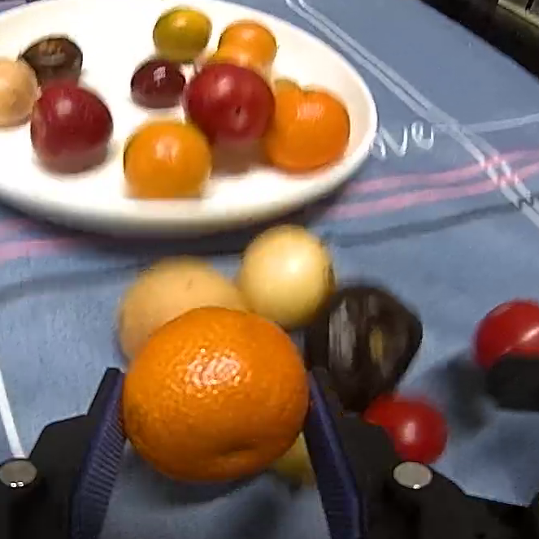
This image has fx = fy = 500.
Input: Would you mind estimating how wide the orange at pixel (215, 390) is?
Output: It's about 42 millimetres across.
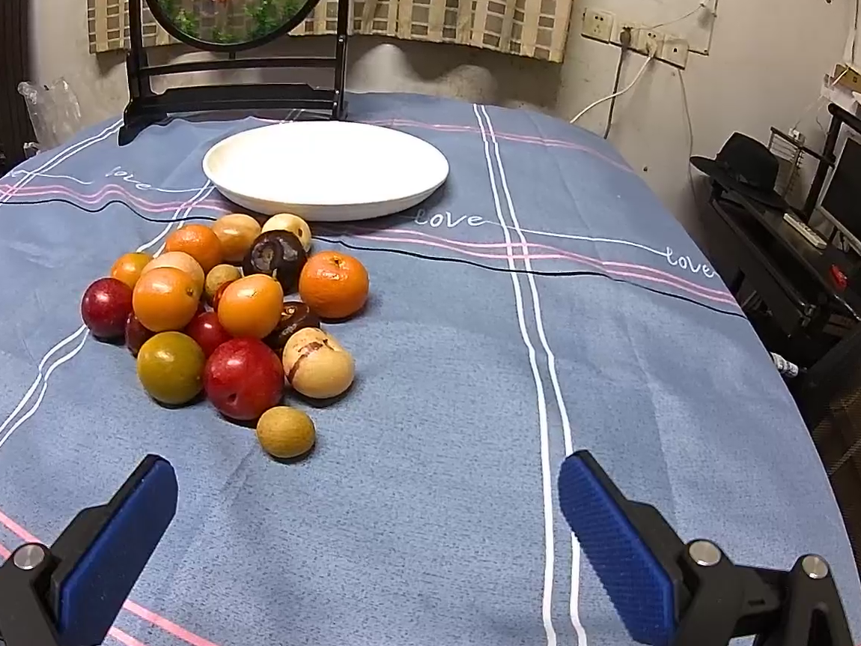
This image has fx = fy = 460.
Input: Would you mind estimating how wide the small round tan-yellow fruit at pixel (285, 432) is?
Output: It's about 28 millimetres across.
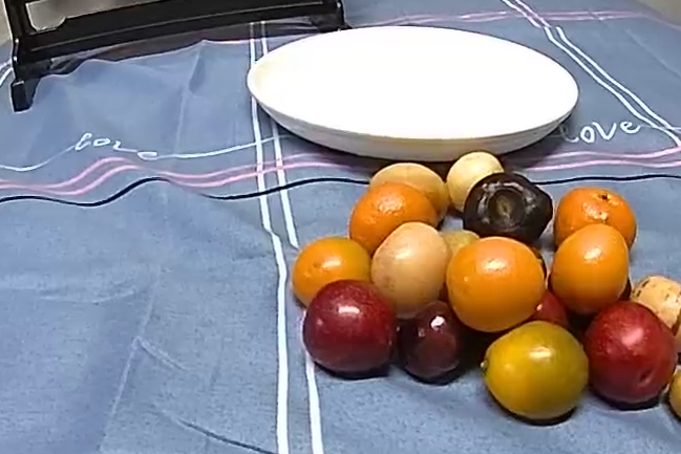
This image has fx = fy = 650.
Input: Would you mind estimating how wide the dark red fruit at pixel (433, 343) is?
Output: It's about 29 millimetres across.
